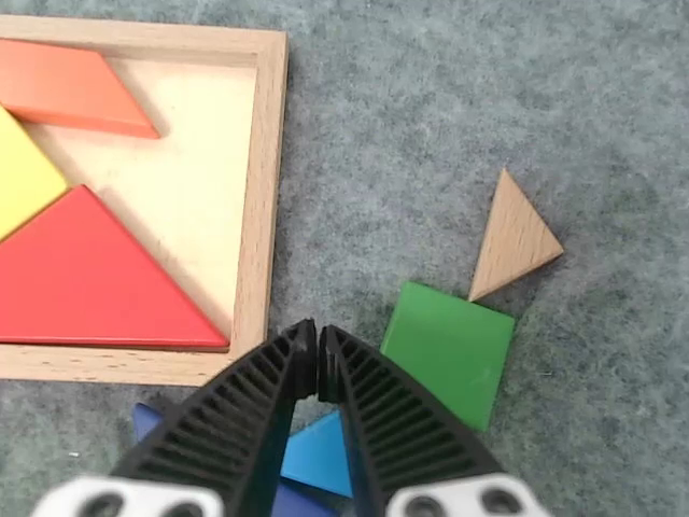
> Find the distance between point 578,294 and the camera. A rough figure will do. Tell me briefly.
The depth at point 578,294 is 0.16 meters.
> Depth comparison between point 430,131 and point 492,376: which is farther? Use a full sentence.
In this photo, of point 430,131 and point 492,376, the more distant one is point 430,131.
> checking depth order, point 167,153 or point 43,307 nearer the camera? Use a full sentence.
In the comparison between point 167,153 and point 43,307, the closer to the camera is point 43,307.
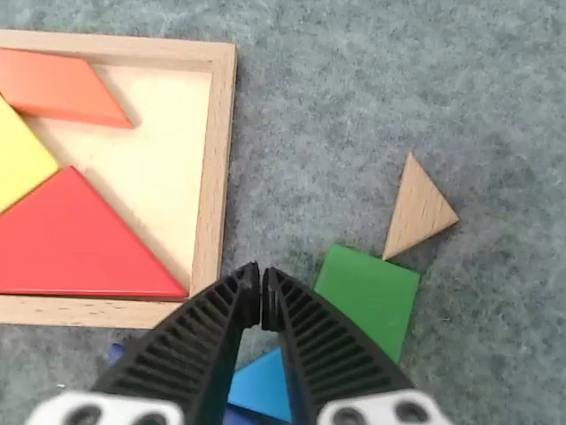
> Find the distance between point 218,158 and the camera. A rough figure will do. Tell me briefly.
The depth at point 218,158 is 0.16 meters.
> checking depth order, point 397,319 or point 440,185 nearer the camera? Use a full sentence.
In the comparison between point 397,319 and point 440,185, the closer to the camera is point 397,319.
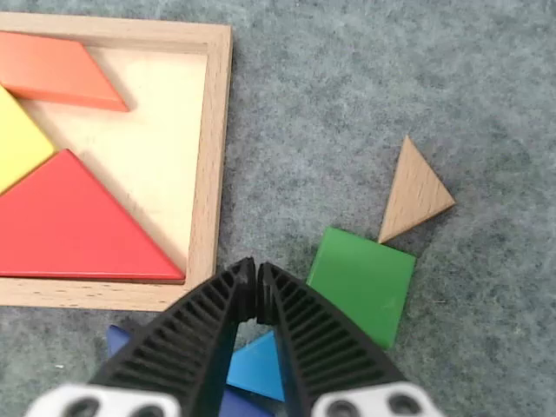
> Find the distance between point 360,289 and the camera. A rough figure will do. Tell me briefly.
The depth at point 360,289 is 0.15 meters.
